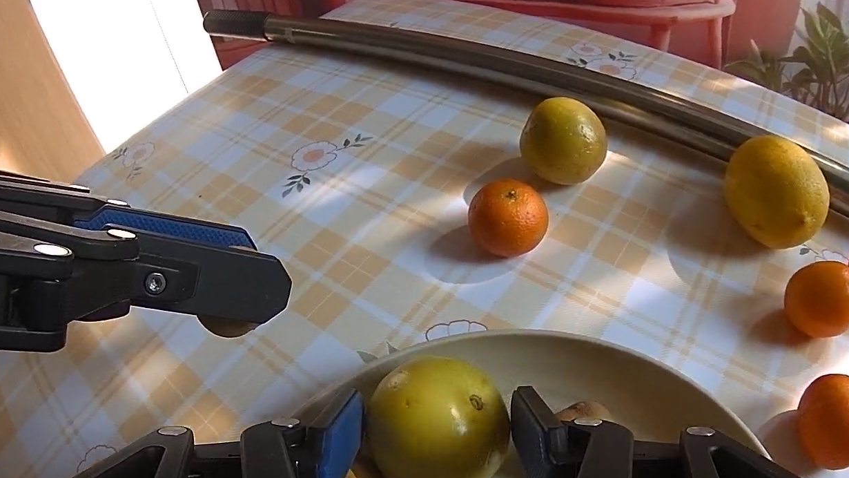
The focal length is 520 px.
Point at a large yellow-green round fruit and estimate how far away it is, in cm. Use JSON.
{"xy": [437, 427], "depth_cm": 12.9}
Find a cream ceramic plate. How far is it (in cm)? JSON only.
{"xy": [633, 368], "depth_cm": 17.4}
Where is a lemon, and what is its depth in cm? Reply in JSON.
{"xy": [775, 192], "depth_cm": 20.5}
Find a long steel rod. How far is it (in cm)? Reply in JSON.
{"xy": [530, 71], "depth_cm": 32.2}
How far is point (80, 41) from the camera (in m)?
0.83
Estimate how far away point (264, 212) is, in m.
0.29
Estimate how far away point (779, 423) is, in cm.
17.4
